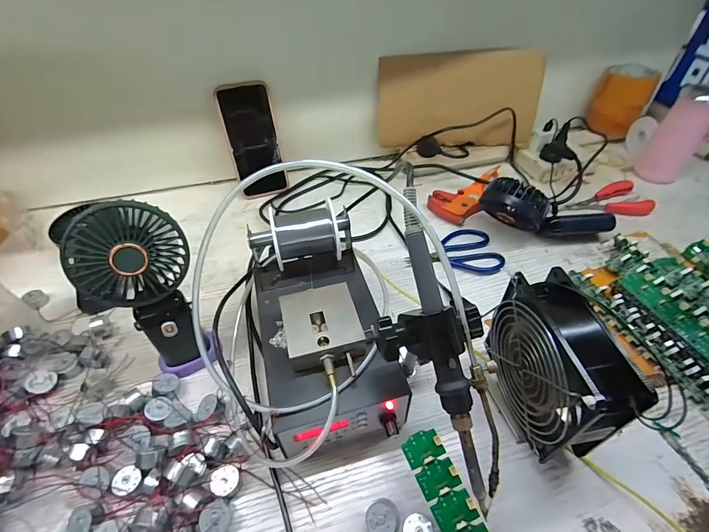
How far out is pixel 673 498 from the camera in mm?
291

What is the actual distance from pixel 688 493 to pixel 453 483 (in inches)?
8.07

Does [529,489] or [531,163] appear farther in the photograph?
[531,163]

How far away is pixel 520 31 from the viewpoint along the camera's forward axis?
0.590 meters

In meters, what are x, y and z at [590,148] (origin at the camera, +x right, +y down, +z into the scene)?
(0.422, -0.210, 0.638)

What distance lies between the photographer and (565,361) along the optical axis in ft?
0.797

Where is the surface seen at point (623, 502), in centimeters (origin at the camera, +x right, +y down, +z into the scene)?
(21.7, 19.1, 28.9)

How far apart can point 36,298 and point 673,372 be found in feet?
2.359

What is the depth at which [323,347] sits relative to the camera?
0.290m

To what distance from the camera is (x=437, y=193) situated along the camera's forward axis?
1.836 feet

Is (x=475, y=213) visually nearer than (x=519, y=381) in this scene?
No

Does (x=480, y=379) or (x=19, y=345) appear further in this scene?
(x=19, y=345)

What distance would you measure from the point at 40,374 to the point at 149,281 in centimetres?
17.9

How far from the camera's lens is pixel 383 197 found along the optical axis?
1.882ft

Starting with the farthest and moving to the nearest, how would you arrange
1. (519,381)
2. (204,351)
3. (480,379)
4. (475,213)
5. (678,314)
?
(475,213), (678,314), (519,381), (204,351), (480,379)

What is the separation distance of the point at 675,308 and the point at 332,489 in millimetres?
395

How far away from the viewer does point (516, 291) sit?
295 millimetres

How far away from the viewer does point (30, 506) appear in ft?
0.950

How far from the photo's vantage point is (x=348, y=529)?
281mm

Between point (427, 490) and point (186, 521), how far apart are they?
0.184 metres

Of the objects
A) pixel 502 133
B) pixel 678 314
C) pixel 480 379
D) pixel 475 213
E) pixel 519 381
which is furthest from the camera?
pixel 502 133

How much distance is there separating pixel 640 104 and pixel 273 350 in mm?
763

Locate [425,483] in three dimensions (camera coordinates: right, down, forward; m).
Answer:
(0.053, 0.163, 0.268)
